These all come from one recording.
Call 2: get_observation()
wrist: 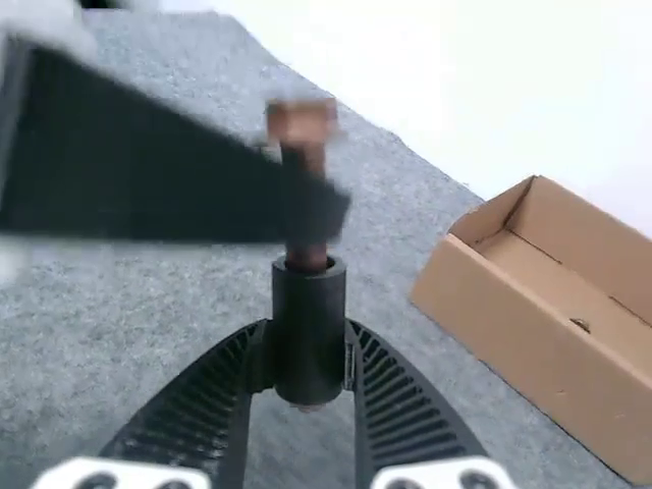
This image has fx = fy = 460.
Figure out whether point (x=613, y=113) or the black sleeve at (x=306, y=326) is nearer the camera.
the black sleeve at (x=306, y=326)
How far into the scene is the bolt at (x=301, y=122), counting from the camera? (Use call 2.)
104 mm
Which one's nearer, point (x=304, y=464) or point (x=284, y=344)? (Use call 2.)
point (x=284, y=344)
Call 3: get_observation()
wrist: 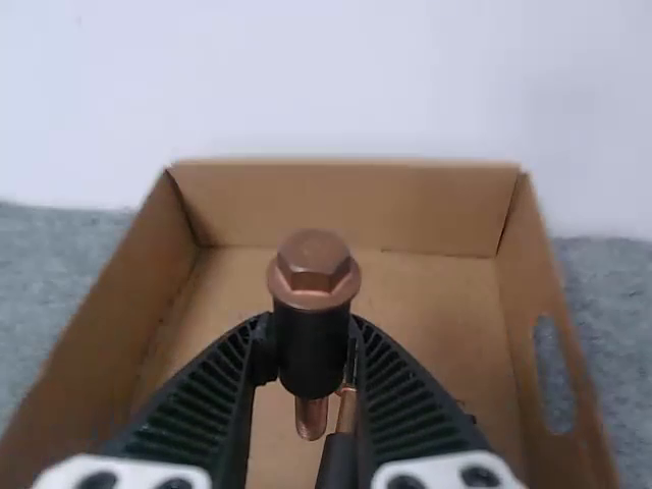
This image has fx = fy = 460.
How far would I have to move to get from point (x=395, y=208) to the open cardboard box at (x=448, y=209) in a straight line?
29 mm
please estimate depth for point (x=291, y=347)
112 mm
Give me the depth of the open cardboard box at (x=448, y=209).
250 mm
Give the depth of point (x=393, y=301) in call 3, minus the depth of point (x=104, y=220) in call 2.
159 mm
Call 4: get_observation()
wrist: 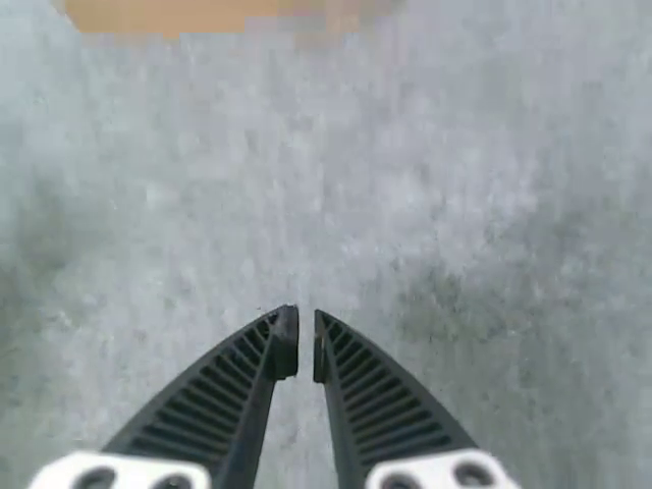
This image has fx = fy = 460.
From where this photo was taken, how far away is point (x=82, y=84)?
263 mm
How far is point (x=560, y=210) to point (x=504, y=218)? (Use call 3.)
54 mm
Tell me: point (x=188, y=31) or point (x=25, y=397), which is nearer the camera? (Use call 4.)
point (x=25, y=397)
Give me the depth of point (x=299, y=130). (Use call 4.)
243 mm
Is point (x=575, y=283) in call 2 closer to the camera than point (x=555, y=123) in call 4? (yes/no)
no
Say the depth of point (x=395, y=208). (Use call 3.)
254 mm
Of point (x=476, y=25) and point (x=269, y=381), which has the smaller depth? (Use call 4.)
point (x=269, y=381)
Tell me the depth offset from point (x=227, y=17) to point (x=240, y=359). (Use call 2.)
-585 mm
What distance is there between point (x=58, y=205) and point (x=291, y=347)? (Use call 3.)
297 mm
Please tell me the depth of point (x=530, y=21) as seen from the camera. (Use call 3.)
206 mm
